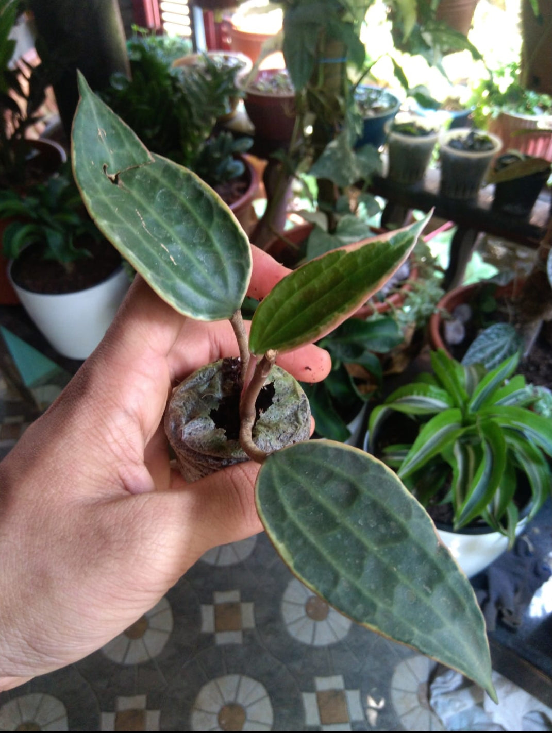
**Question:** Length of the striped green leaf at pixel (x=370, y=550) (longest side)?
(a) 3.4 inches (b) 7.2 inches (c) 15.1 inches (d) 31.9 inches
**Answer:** a

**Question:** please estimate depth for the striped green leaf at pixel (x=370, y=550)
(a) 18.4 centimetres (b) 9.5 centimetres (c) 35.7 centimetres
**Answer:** a

